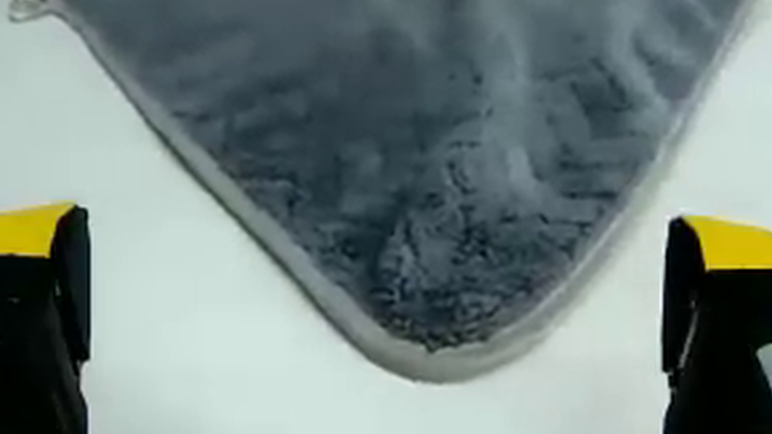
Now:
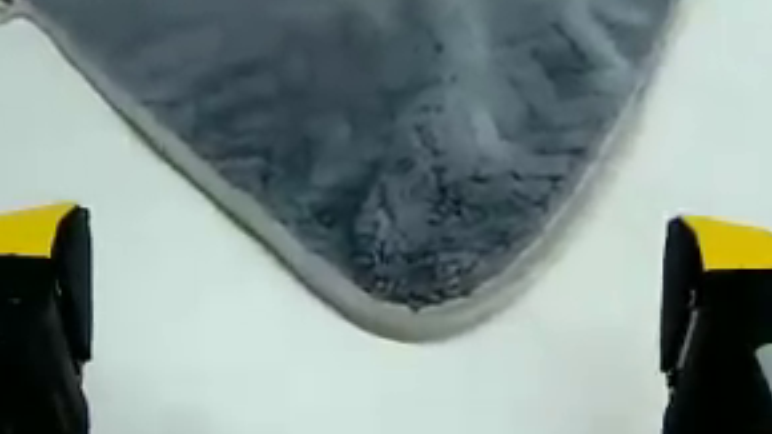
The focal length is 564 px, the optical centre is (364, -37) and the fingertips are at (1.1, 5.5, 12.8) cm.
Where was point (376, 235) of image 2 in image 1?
[399, 271]
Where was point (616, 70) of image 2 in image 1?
[654, 110]
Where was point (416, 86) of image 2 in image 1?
[451, 118]
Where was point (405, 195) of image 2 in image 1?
[431, 232]
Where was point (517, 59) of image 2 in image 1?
[555, 94]
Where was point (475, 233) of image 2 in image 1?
[499, 276]
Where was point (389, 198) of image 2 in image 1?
[415, 233]
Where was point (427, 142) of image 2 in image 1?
[458, 180]
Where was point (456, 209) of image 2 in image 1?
[481, 248]
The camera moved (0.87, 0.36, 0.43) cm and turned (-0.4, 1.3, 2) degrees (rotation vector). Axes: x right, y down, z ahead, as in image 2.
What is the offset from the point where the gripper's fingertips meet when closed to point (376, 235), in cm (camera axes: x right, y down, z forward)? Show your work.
Same point in image 1: (399, 271)
Lens distortion: too large to triangulate
Depth ~ 15.2 cm
Right of the camera ~ 0.4 cm
Down from the camera ~ 8.0 cm
Offset = (right, down, depth) - fingertips = (0.4, 8.0, 15.2) - (1.1, 5.5, 12.8) = (-0.7, 2.5, 2.4) cm
Between the fingers? no
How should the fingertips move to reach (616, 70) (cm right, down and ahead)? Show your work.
Same point in image 1: (654, 110)
Lens distortion: too large to triangulate
Depth ~ 20.7 cm
Right of the camera ~ 10.1 cm
Down from the camera ~ 4.3 cm
Offset = (right, down, depth) - fingertips = (10.1, 4.3, 20.7) - (1.1, 5.5, 12.8) = (9.0, -1.2, 7.9) cm
Between the fingers? no
